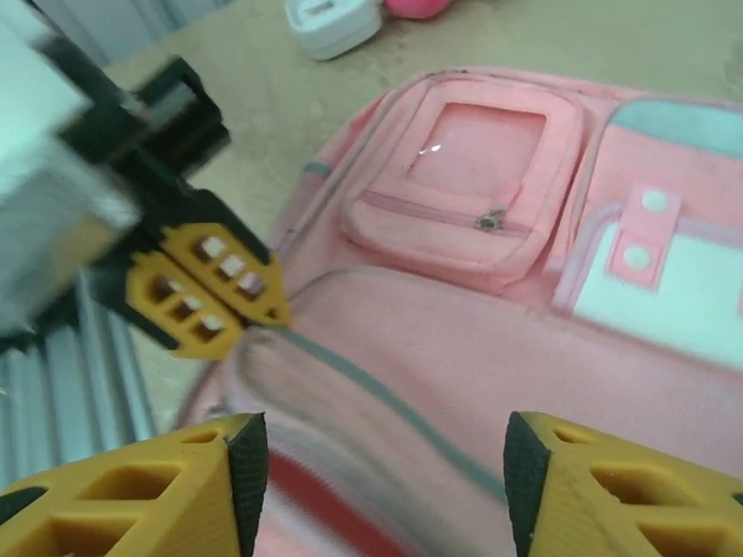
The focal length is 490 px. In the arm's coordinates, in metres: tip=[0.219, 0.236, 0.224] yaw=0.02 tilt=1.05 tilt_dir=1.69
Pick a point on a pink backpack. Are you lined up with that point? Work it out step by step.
Pink backpack: at (508, 240)
Going straight down, the gripper lands at: (442, 511)
Offset right in the image ≈ 0.042 m
Offset up in the image ≈ 0.125 m
Image right, in the arm's axes = (cos(yaw), sin(yaw)) = (cos(0.02), sin(0.02)) = (1.000, 0.020)
Image up, in the arm's axes = (-sin(yaw), cos(yaw)) = (-0.020, 1.000)
Move = offset right × image right + offset up × image up = 0.042 × (1.000, 0.020) + 0.125 × (-0.020, 1.000) = (0.040, 0.126) m
New position = tip + move = (0.219, 0.236) + (0.040, 0.126) = (0.259, 0.362) m
Distance to move = √(0.040² + 0.126²) = 0.132 m
Lined up (within 0.02 m)? 0.132 ≥ 0.02, so no
